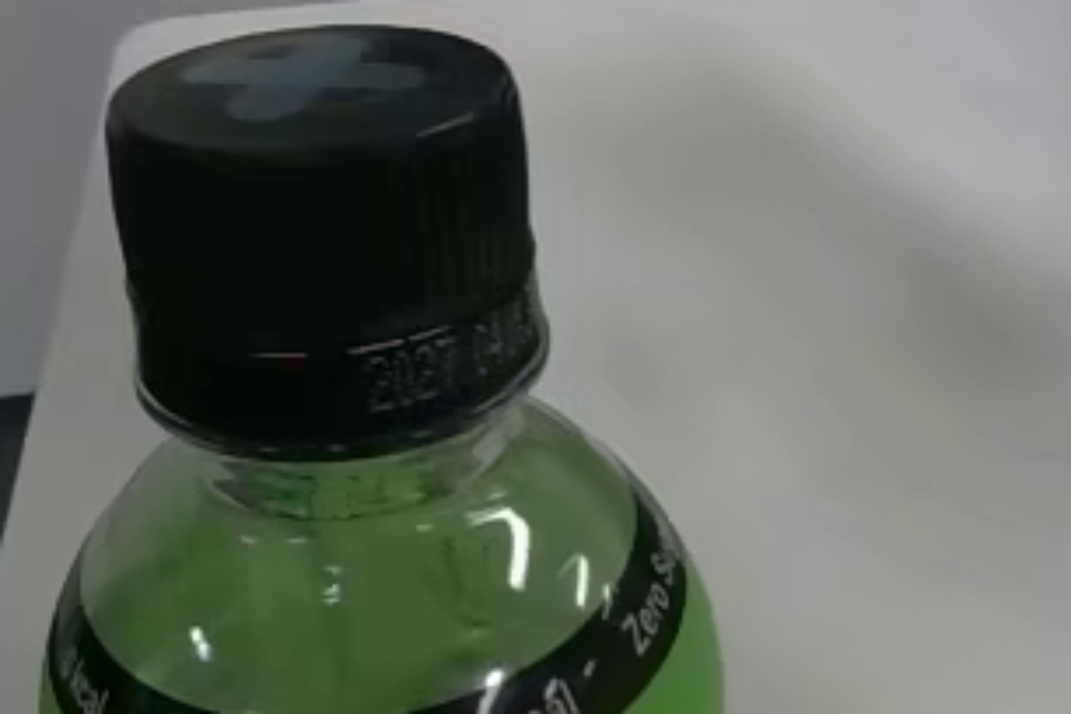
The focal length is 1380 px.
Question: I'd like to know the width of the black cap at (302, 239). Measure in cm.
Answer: 2.9 centimeters

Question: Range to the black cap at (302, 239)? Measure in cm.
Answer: 9.0 centimeters

